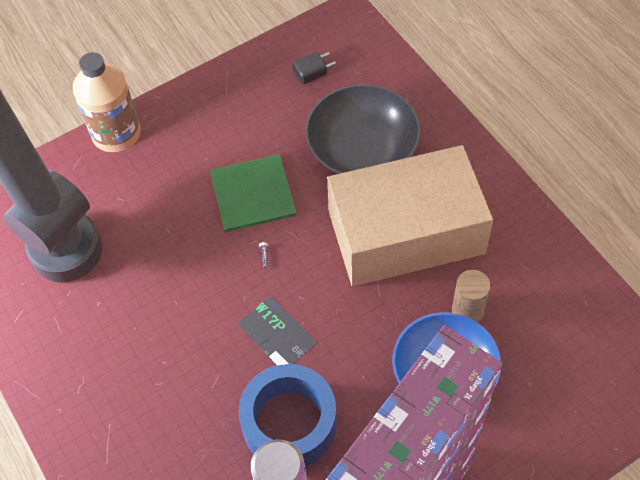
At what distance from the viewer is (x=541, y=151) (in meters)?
2.059

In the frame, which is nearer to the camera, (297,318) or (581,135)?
(297,318)

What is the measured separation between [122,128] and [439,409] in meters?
0.661

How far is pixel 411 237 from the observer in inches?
45.98

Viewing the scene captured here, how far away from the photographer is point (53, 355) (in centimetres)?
119.9

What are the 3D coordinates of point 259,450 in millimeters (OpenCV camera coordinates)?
(-60, 209, 994)

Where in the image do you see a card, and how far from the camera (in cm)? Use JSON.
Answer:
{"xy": [276, 332], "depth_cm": 120.3}

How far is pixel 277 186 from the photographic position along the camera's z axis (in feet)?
4.264

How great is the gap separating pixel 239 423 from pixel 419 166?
375mm

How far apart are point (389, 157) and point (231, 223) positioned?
0.227m

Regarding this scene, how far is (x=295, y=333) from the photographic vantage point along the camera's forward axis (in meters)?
1.202

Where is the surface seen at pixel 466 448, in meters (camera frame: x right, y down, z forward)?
(0.144, 0.205, 0.983)

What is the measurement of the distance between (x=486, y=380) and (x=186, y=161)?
624 mm

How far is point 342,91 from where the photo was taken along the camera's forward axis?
1335 millimetres

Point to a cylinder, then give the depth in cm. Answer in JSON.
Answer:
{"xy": [471, 294], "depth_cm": 114.5}

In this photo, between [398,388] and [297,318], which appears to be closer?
[398,388]

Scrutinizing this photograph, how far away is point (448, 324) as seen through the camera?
46.65 inches

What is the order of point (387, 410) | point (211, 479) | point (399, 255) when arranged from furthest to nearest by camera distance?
1. point (399, 255)
2. point (211, 479)
3. point (387, 410)

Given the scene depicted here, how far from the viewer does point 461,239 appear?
1198mm
